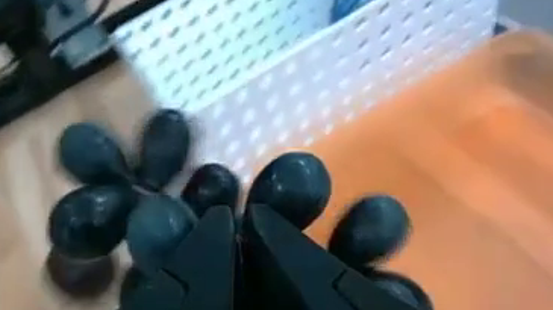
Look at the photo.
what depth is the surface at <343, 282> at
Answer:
Looks like 74 mm.
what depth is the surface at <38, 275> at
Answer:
Looks like 412 mm.
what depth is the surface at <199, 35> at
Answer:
Looks like 453 mm.
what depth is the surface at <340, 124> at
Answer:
Looks like 418 mm.
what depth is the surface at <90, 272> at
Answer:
Looks like 361 mm.
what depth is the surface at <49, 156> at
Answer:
Looks like 508 mm.
